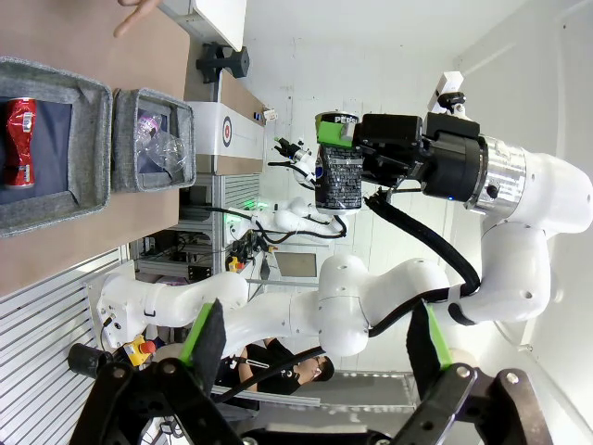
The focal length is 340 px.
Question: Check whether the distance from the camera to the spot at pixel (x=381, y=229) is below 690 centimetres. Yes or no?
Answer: yes

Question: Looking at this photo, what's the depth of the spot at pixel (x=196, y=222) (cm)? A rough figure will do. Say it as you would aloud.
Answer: one hundred eighty-seven centimetres

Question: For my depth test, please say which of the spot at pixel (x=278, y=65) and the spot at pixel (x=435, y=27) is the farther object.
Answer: the spot at pixel (x=278, y=65)

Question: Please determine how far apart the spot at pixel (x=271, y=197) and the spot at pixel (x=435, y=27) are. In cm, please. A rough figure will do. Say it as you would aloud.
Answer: two hundred twenty-seven centimetres

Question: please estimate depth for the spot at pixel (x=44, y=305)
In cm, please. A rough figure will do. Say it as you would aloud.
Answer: fifty-eight centimetres

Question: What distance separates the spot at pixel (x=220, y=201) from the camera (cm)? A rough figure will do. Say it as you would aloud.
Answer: one hundred eighty-eight centimetres

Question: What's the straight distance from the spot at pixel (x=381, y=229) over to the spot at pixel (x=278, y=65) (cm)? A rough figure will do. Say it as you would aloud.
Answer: two hundred five centimetres

